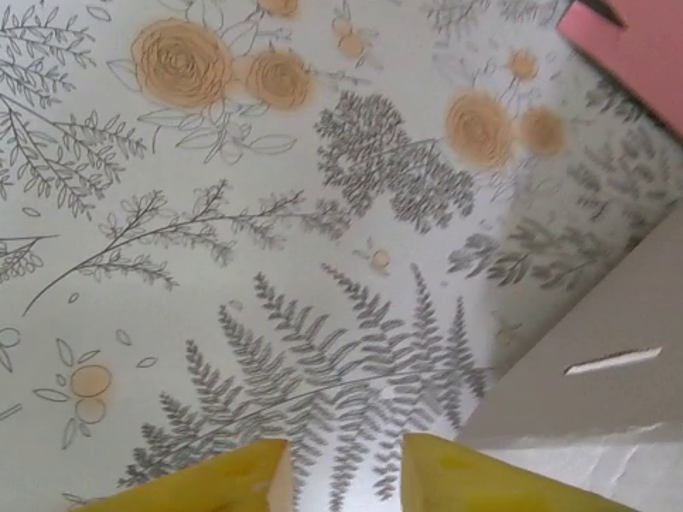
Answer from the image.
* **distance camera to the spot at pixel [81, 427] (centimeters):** 18.7
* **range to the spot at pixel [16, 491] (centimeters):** 17.6
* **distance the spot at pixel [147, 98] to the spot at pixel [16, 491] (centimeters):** 14.8
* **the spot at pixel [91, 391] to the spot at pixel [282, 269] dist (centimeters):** 8.4
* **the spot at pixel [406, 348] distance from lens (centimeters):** 24.2
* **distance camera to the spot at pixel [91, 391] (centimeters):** 19.0
